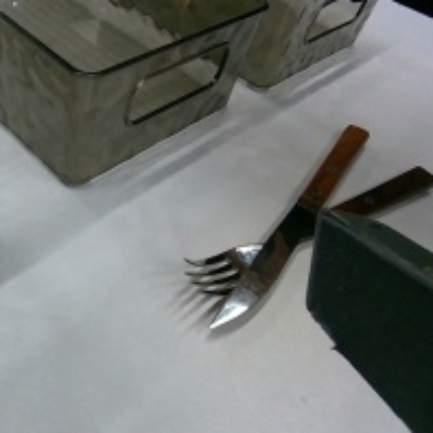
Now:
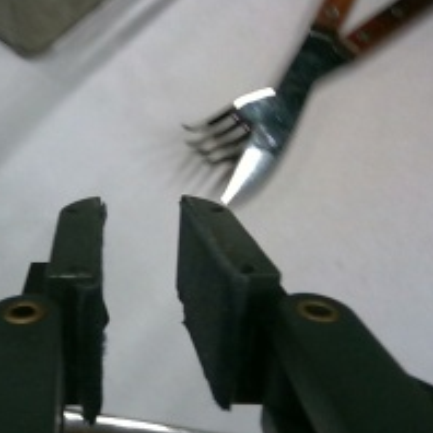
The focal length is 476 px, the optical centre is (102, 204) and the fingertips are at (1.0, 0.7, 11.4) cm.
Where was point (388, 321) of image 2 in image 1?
out of view
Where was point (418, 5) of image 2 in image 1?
[387, 198]
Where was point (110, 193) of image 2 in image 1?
[117, 304]
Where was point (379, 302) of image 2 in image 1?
out of view
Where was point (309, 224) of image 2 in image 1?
[281, 359]
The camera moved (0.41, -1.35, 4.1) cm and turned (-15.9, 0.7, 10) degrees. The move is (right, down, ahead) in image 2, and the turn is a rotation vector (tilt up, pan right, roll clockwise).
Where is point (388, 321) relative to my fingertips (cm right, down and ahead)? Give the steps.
In image 1: out of view, so can't triangulate
Depth by eye ≈ 17.1 cm
Right of the camera ≈ 10.4 cm
Down from the camera ≈ 4.3 cm
From the fingertips = (right, down, depth) − fingertips = (10.4, 4.3, 17.1) − (1.0, 0.7, 11.4) = (9.4, 3.6, 5.7) cm
Is that point where the fingertips would close? no
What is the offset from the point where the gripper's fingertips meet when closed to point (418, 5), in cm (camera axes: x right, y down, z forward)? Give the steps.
In image 1: (387, 198)
Lens distortion: small
Corrected for the turn = (387, 198) rotated by (15.9, -0.7, -10) degrees = (378, 10)
Disparity in x = 378 − 418 = -40 px
Pixels from centre = 378 − 102 = 276 px
Depth = (focal length × move right − pixels from centre × move ahead) / disparity = (476 × 0.41 − 276 × 4.1) / (-40) = (195.16 − 1131.6) / (-40) = -936.44 / (-40) = 23.4 cm
Right of the camera ≈ 15.7 cm
Down from the camera ≈ -9.9 cm
From the fingertips = (right, down, depth) − fingertips = (15.7, -9.9, 23.4) − (1.0, 0.7, 11.4) = (14.7, -10.6, 12.0) cm
Is that point where the fingertips would close? no
